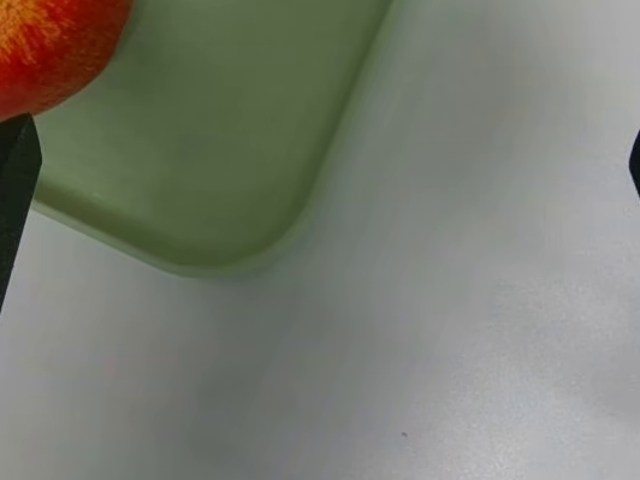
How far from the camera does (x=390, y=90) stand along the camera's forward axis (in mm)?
220

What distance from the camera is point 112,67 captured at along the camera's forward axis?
8.85 inches

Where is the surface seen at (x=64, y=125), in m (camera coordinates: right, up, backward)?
(-0.077, 0.034, -0.228)

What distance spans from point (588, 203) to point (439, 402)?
0.225 feet

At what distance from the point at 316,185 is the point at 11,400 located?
11.6cm

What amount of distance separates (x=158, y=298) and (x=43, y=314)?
0.037m

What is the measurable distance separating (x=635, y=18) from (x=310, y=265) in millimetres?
111

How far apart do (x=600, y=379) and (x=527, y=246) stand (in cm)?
4.1

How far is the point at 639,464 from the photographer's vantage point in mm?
223

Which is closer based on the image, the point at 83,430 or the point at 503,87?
the point at 503,87

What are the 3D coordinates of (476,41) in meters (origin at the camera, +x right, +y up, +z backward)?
(0.043, 0.055, -0.216)

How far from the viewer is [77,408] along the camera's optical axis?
0.237 metres

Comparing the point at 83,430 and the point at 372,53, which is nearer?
the point at 372,53

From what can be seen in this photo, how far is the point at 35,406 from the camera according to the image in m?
0.238

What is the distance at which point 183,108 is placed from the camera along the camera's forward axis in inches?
8.82

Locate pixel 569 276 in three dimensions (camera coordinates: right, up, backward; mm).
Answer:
(68, -9, -220)

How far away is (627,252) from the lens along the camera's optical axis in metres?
0.218

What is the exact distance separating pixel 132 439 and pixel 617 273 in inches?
5.79

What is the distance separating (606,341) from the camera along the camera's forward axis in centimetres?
22.1

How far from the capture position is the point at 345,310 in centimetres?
22.7
